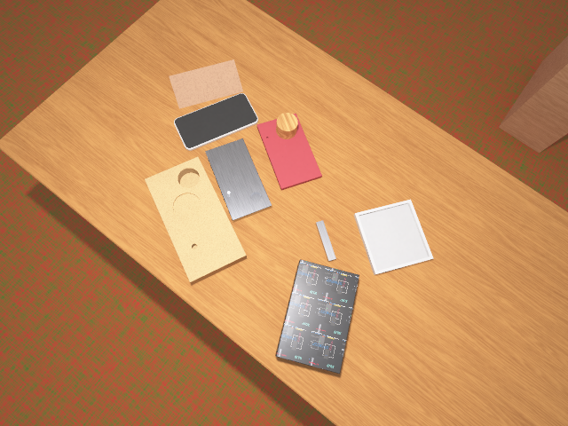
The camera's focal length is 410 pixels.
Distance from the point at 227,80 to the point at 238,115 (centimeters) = 8
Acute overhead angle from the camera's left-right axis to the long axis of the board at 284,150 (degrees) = 70
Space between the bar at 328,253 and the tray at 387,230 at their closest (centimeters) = 6
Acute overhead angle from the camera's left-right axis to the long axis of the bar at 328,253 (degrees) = 73
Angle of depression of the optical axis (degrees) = 72
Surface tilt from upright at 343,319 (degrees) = 90
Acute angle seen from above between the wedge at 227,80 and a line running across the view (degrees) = 20
